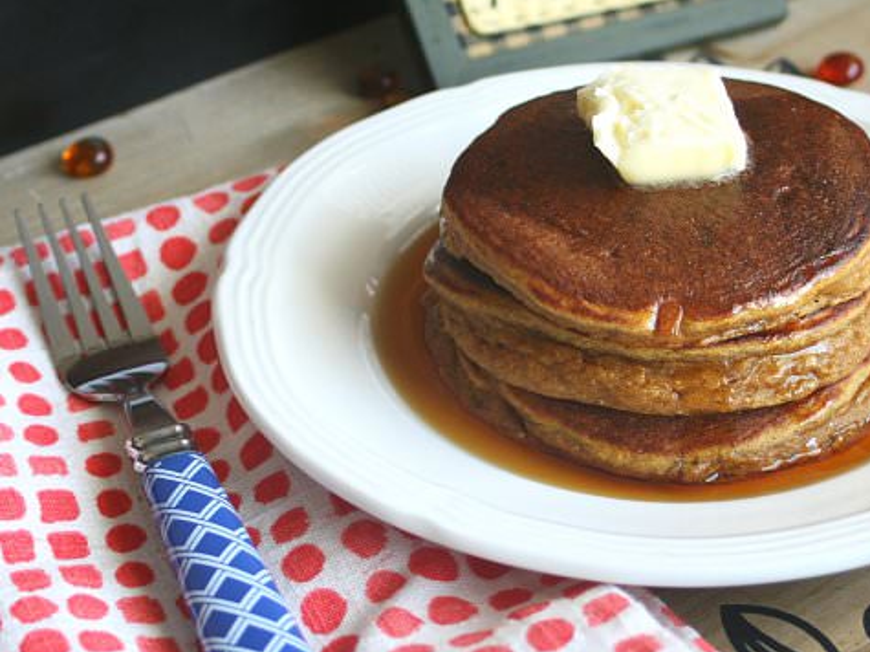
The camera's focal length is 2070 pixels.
The physical width of the pat of butter @ <663, 123> comes out to 1.9 inches.
The estimated depth of the pancake @ <680, 433> from the camera is 21.9 inches.
